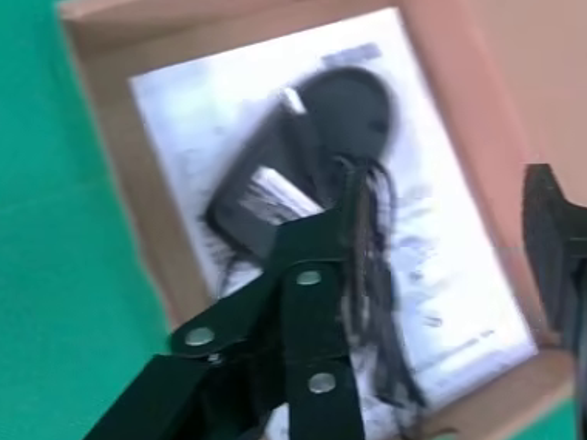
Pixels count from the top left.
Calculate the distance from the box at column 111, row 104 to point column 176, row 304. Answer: approx. 0.098 m
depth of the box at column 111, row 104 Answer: approx. 0.328 m
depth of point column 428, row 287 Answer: approx. 0.353 m
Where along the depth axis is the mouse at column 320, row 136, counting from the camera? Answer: approx. 0.335 m
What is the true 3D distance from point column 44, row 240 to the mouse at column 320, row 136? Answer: approx. 0.132 m
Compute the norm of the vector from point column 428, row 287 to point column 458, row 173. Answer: approx. 0.065 m
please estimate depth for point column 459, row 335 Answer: approx. 0.353 m
